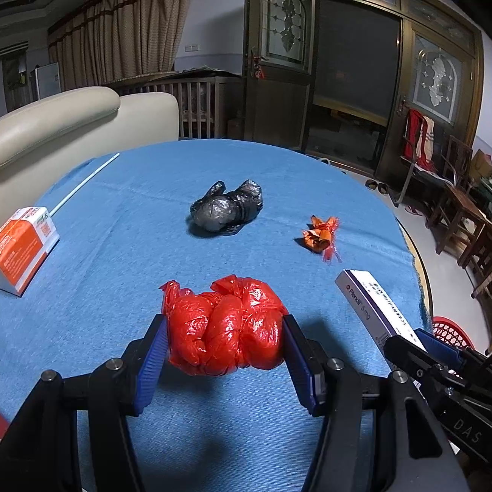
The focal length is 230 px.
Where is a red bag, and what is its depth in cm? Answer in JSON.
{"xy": [227, 328], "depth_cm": 10.4}
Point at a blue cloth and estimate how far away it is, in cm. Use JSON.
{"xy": [240, 431], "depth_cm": 16.1}
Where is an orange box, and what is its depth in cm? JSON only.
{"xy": [21, 238], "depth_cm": 24.5}
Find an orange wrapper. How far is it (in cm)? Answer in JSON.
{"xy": [318, 238], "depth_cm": 32.4}
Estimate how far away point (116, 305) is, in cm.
25.3
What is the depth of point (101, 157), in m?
0.615
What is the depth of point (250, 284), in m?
0.131
